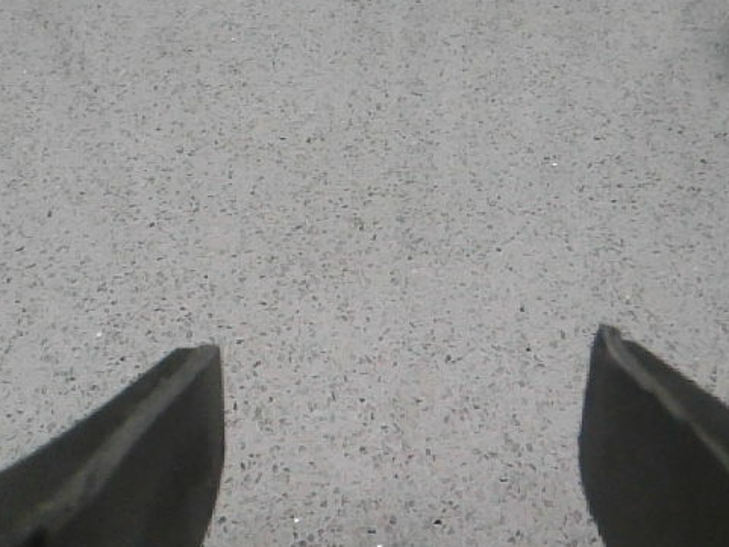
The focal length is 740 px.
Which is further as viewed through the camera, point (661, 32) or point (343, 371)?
point (661, 32)

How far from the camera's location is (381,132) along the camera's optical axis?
385 mm

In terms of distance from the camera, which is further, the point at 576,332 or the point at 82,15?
the point at 82,15

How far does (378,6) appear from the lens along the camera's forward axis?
451 mm

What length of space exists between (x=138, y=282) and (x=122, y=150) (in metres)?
0.085

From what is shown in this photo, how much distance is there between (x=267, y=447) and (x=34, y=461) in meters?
0.210

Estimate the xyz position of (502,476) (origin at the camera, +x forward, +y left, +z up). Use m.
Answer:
(0.277, -0.051, -0.074)

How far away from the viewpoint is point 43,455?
83 mm

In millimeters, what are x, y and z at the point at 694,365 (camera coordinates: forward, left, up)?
(300, -134, -37)

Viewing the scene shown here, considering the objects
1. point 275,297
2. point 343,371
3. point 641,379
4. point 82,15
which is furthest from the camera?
point 82,15

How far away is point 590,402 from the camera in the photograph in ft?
0.370

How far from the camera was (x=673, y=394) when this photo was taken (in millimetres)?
91

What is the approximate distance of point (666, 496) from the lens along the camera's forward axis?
9.0 centimetres

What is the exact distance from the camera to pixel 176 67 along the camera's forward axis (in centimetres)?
42.0

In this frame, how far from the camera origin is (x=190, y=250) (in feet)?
1.122

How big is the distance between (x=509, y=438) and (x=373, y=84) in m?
0.214

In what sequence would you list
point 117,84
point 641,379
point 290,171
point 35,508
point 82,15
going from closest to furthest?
point 35,508 → point 641,379 → point 290,171 → point 117,84 → point 82,15

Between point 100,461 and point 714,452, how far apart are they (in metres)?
0.065

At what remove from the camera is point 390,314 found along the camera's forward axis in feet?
1.046

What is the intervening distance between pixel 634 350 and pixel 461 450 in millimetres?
186

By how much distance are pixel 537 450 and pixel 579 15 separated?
28.3 centimetres

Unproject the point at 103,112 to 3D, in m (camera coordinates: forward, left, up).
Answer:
(0.399, 0.138, 0.085)

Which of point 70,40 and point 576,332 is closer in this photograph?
point 576,332
